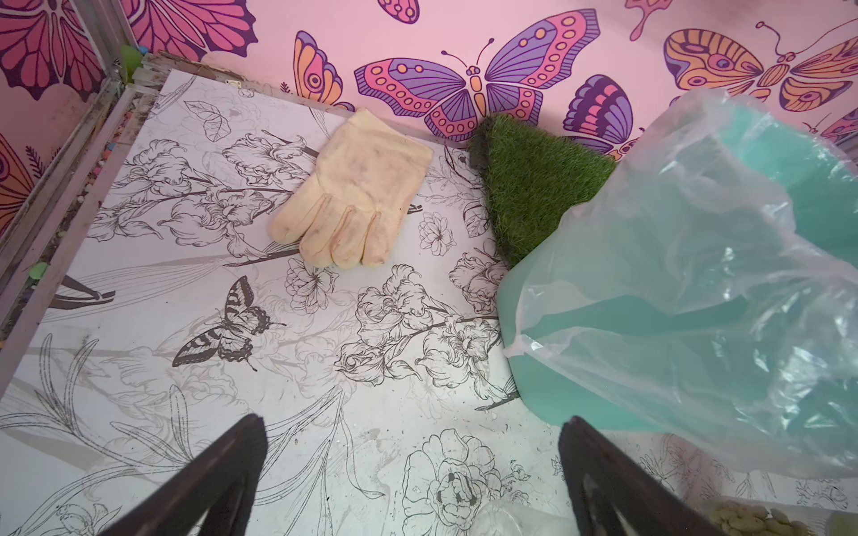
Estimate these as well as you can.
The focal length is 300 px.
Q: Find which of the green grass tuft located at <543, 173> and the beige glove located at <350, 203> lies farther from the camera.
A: the green grass tuft
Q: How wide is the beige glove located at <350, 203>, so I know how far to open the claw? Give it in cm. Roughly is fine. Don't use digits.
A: thirteen centimetres
